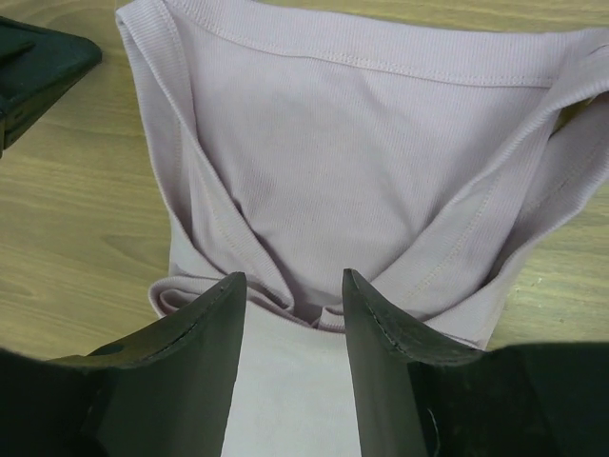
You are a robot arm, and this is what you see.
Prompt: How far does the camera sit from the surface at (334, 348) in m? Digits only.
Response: 0.247

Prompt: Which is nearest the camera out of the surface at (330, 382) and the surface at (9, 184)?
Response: surface at (330, 382)

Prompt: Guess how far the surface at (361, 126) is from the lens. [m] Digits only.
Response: 0.211

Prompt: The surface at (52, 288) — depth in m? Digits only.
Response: 0.311

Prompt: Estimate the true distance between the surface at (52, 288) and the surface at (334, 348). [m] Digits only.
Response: 0.241

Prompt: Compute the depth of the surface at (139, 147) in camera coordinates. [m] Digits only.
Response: 0.256

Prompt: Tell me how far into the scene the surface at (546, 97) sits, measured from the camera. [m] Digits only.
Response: 0.181

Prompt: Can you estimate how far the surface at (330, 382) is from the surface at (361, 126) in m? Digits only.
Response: 0.169

